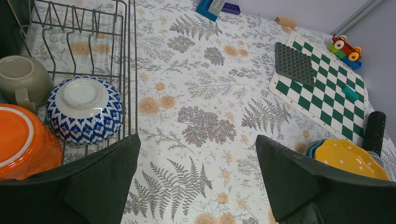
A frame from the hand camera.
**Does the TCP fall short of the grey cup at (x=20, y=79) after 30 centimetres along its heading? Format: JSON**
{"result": false}

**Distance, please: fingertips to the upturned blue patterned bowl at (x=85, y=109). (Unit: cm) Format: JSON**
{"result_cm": 20.5}

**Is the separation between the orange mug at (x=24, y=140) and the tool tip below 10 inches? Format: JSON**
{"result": true}

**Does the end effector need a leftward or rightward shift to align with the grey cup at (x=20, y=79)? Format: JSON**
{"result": "left"}

